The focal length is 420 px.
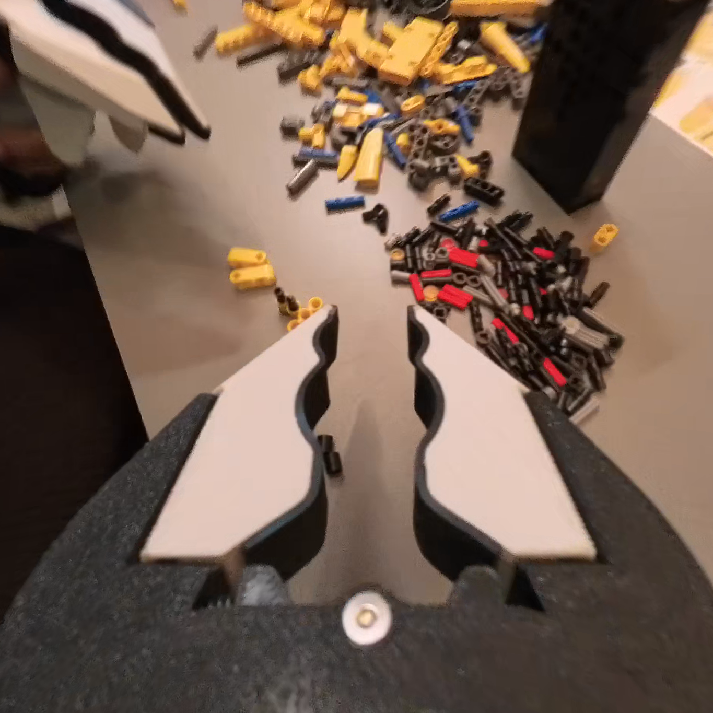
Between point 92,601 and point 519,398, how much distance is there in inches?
3.27

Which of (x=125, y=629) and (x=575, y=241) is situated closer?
(x=125, y=629)

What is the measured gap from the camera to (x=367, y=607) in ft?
0.183

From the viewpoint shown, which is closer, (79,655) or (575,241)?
(79,655)

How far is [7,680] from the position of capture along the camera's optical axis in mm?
53

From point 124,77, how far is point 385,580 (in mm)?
230

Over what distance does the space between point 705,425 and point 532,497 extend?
0.542ft

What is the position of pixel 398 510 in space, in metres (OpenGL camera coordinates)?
(0.019, -0.066, -0.181)

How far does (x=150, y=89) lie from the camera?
17.9cm

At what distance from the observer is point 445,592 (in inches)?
6.56

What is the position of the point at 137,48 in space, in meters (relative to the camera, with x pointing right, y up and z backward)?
(-0.095, 0.136, -0.190)

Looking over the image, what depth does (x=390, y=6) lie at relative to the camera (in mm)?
321

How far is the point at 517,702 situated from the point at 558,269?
0.206 meters

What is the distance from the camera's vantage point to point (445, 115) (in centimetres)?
26.7

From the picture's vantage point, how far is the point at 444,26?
0.297m

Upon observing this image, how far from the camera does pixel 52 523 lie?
19.4 centimetres

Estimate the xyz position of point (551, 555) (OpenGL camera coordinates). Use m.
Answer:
(0.030, -0.030, -0.062)

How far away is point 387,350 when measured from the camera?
0.212 m

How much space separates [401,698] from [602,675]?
2.3 cm

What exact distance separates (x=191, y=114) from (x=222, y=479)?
7.00 inches
